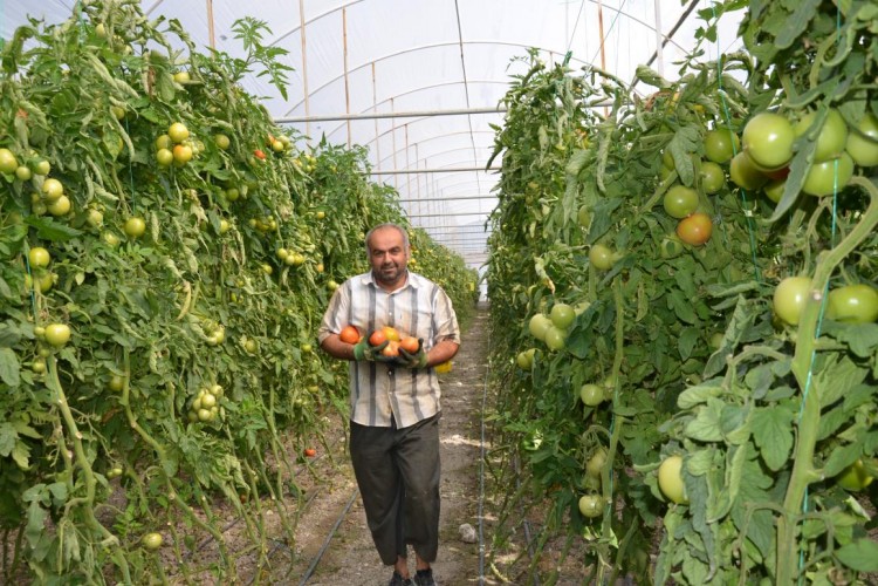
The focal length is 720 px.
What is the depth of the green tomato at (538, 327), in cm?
191.3
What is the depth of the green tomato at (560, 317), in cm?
180.1
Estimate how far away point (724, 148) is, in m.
1.428
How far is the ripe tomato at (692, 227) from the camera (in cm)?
152.1
